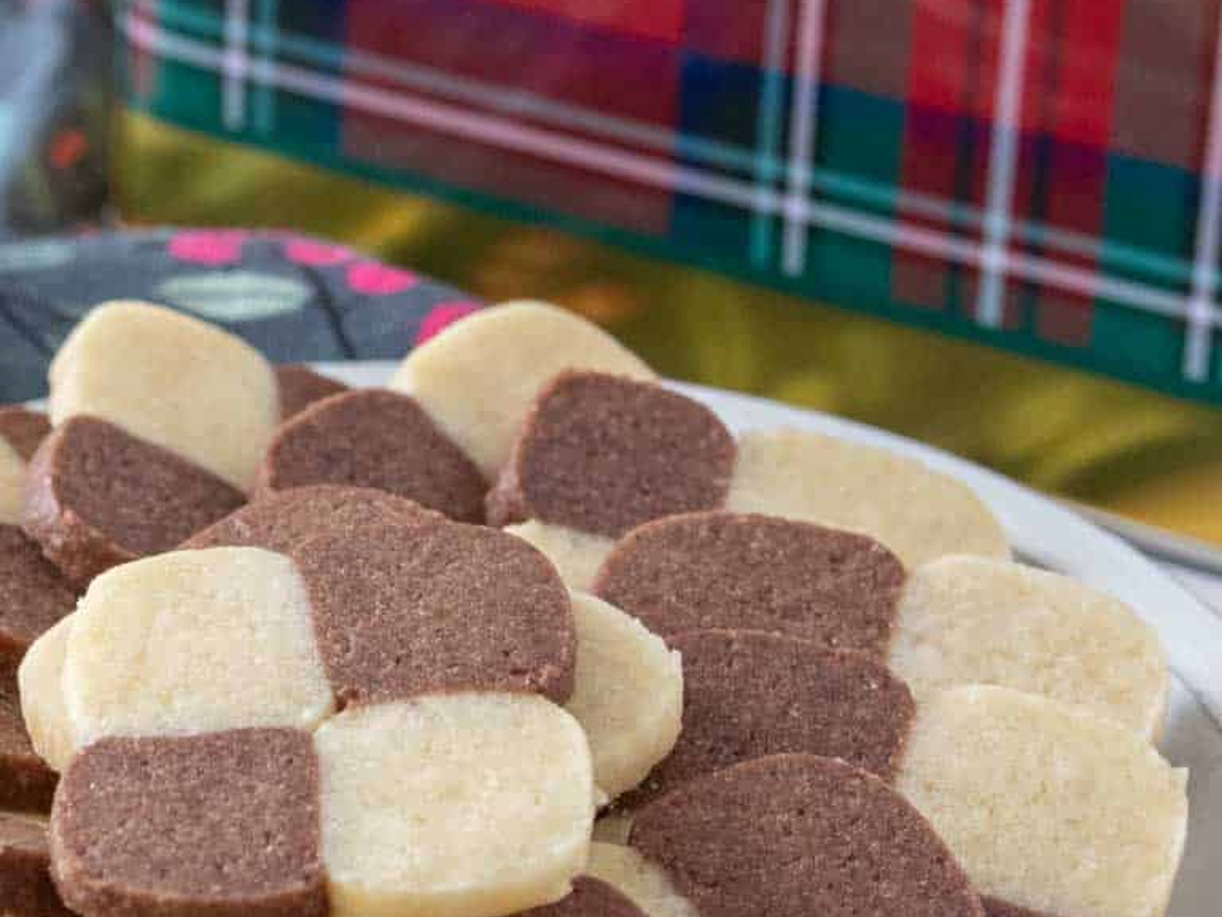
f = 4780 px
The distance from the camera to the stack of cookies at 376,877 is thirty-six centimetres.
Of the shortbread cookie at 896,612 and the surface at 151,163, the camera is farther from the surface at 151,163.
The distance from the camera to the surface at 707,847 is thirty-eight centimetres.
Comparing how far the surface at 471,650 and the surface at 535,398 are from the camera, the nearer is the surface at 471,650.
